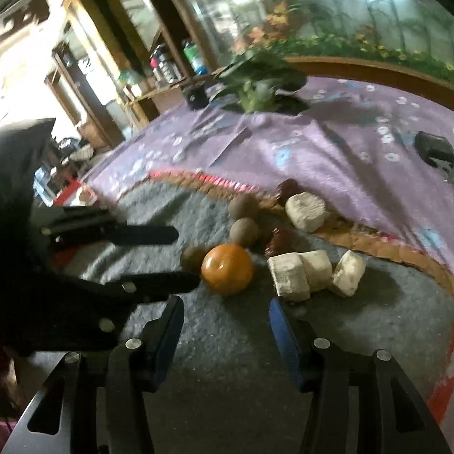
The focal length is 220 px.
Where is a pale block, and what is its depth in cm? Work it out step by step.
Position in the image: (287, 267)
Edge pixels: (282, 254), (296, 301)
Span in the image = sqrt((296 - 282)^2 + (301 - 254)^2) = 49 px
Physical span ≈ 2.8 cm
Depth = focal length * physical span / span in the image = 220 * 2.8 / 49 = 12.6 cm
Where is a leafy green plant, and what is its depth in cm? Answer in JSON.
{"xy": [257, 73], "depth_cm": 24.6}
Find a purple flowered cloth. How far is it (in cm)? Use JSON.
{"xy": [349, 149], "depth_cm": 19.5}
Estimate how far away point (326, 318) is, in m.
0.11
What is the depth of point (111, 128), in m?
3.01
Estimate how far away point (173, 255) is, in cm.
18.4
